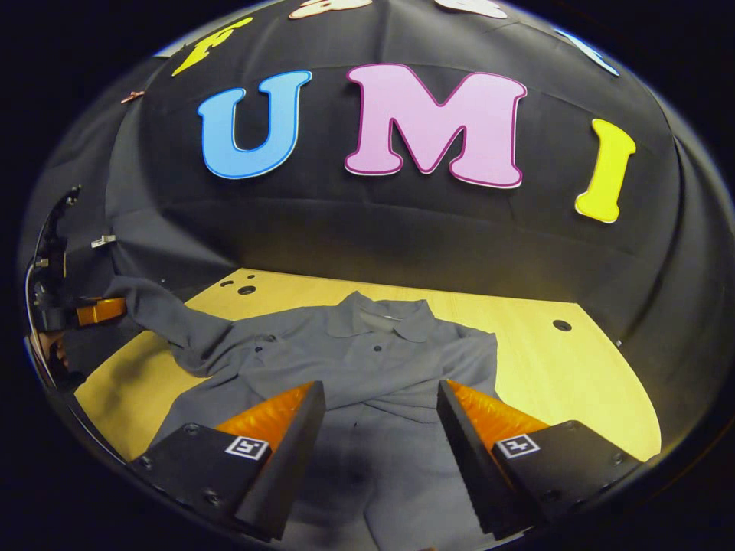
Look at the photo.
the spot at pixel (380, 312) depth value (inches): 22
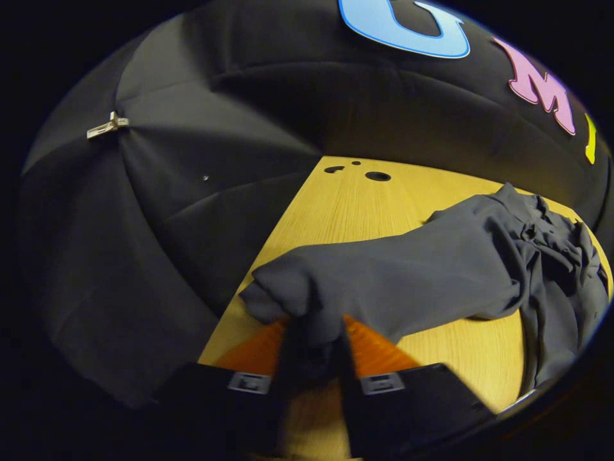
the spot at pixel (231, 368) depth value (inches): 3
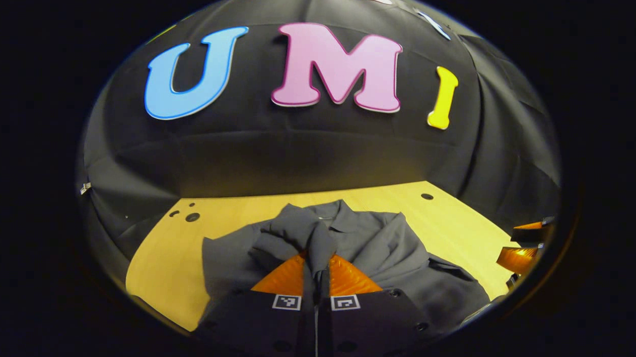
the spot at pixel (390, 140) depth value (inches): 18
